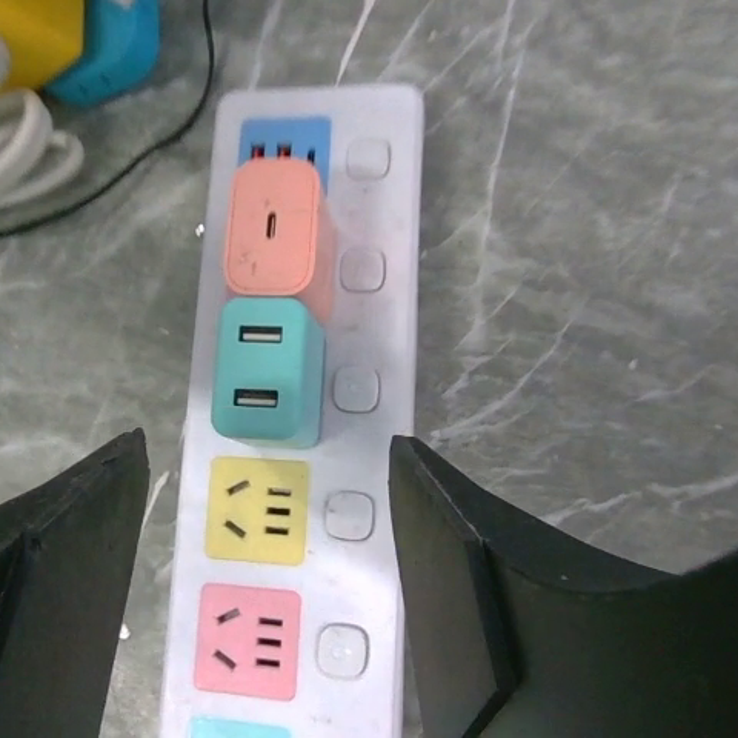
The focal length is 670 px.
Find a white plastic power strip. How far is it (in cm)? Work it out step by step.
Location: (317, 608)
Endpoints: (188, 408), (412, 416)
Apparent size = √((412 - 188)² + (416 - 408)²) = 224 px
True size ≈ 7.8 cm
Depth = focal length × true size / apparent size = 670 × 7.8 / 224 = 23.3 cm
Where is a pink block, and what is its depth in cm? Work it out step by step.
Location: (248, 618)
Endpoints: (243, 695), (253, 588)
Apparent size = √((253 - 243)² + (695 - 588)²) = 107 px
True size ≈ 3.4 cm
Depth = focal length × true size / apparent size = 670 × 3.4 / 107 = 21.3 cm
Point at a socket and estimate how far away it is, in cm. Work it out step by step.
Location: (257, 514)
Endpoints: (254, 561), (261, 458)
Apparent size = √((261 - 254)² + (561 - 458)²) = 103 px
True size ≈ 3.4 cm
Depth = focal length × true size / apparent size = 670 × 3.4 / 103 = 22.1 cm
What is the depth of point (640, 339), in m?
0.24
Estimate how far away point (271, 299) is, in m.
0.19
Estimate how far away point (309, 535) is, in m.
0.22
